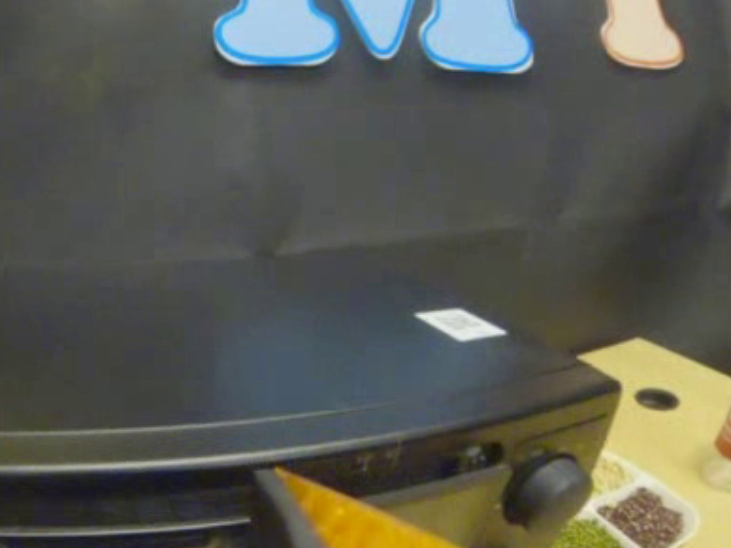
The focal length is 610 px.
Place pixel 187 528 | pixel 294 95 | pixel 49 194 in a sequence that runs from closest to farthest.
pixel 187 528 < pixel 49 194 < pixel 294 95

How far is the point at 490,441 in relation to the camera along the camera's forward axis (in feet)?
0.670

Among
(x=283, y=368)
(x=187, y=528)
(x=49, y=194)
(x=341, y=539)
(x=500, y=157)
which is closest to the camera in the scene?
(x=341, y=539)

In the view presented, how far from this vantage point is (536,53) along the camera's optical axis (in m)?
0.635

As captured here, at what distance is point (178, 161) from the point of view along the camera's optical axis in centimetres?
46.8

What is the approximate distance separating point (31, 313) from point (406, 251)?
38.9cm

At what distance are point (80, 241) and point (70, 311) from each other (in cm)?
20.2

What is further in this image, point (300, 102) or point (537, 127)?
point (537, 127)

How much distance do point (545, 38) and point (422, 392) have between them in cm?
58.2

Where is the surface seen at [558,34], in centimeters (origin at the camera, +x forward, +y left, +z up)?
(65.2, -26.1, 29.9)

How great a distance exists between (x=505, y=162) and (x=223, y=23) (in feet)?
1.093

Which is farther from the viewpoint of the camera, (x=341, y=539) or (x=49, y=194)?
(x=49, y=194)

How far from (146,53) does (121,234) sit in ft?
0.567

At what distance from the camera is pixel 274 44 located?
487 mm

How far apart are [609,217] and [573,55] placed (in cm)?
22.2

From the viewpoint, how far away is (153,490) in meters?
0.154

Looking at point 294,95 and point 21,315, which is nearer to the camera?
point 21,315

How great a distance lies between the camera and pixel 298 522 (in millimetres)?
126

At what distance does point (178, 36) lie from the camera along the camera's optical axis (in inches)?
17.55

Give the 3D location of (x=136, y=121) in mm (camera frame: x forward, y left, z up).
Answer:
(444, 179, 141)

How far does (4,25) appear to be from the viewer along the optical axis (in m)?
0.368

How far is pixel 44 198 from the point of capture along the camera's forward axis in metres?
0.420

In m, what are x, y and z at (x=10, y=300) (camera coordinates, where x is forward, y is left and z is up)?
(0.273, 0.182, -0.018)
